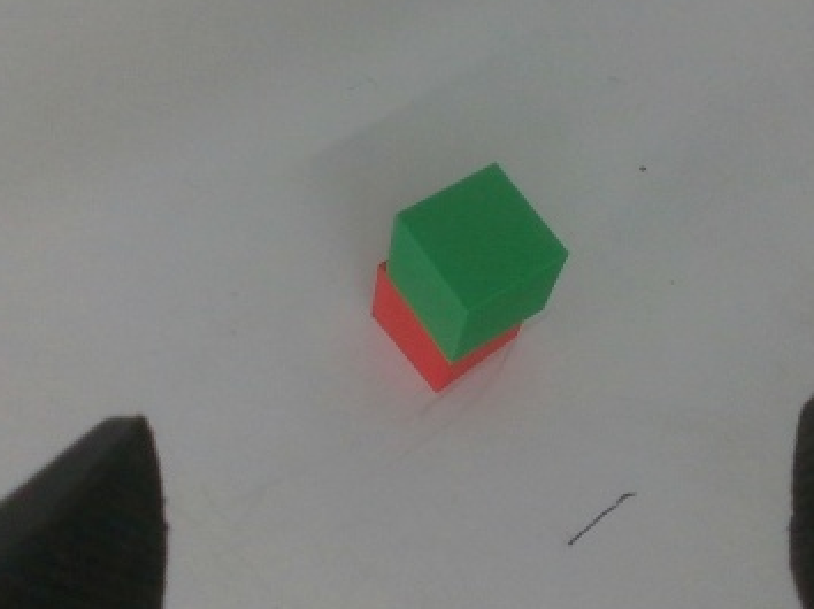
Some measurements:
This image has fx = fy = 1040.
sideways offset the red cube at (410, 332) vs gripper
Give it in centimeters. 2.2cm to the left
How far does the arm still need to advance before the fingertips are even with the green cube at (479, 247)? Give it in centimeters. About 28.4cm
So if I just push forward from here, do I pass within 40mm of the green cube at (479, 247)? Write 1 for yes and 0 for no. 0
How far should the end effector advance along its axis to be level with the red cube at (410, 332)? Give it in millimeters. About 330mm
